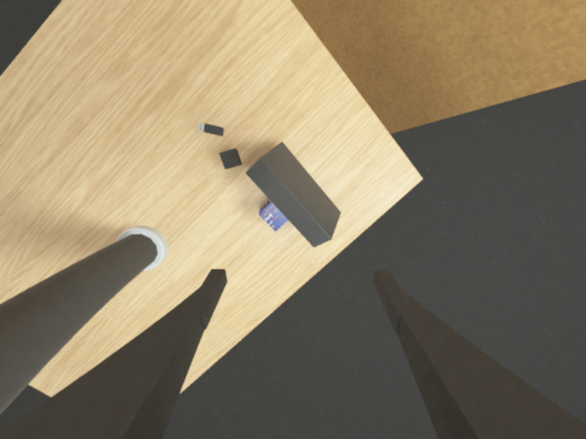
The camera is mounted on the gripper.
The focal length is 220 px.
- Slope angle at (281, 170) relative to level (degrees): 56
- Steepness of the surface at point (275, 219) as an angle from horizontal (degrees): 0
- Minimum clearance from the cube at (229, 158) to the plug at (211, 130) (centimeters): 2.9
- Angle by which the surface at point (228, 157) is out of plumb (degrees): 90
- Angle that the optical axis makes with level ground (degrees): 76
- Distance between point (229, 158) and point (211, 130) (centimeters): 6.3
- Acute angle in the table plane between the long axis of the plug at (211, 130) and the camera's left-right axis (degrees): 12
